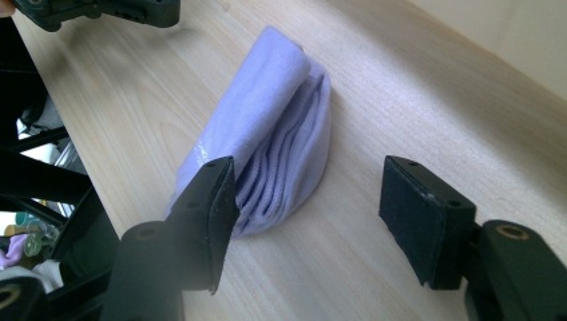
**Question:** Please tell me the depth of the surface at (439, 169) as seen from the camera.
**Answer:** Roughly 11.2 cm from the viewpoint.

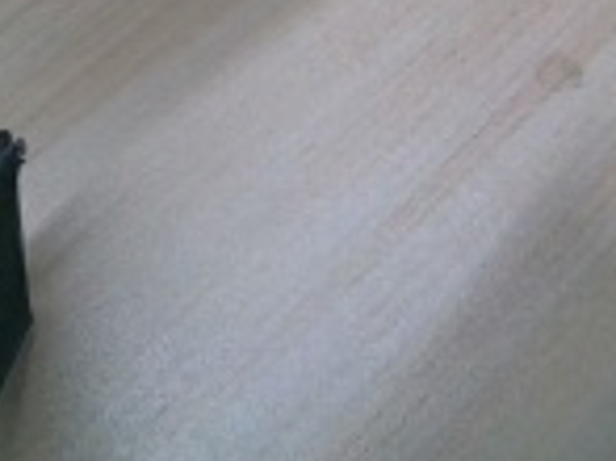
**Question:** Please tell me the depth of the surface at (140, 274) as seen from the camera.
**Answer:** Roughly 10.7 cm from the viewpoint.

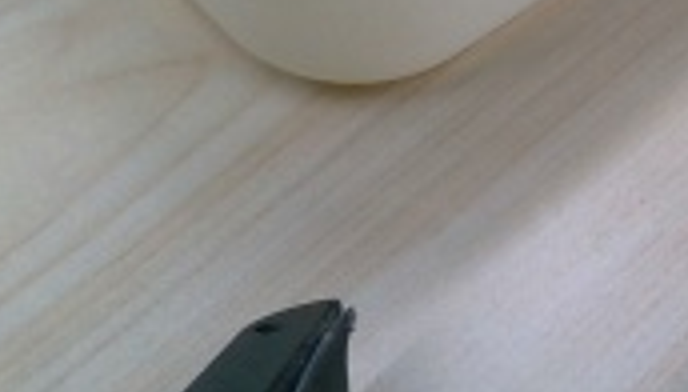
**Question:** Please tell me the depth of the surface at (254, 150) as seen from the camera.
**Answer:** Roughly 13.9 cm from the viewpoint.

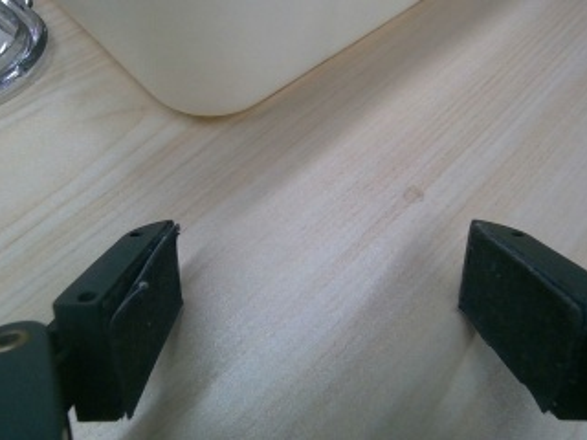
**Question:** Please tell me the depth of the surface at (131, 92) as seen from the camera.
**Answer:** Roughly 14.1 cm from the viewpoint.

